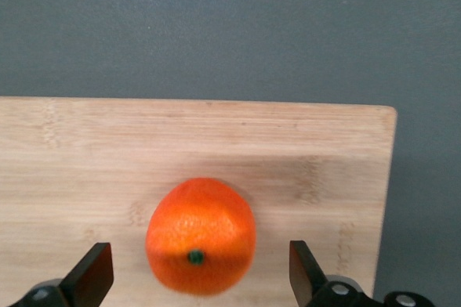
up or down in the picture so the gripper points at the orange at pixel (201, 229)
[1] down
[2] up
2
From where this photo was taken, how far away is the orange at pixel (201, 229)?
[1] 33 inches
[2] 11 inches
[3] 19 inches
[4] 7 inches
4
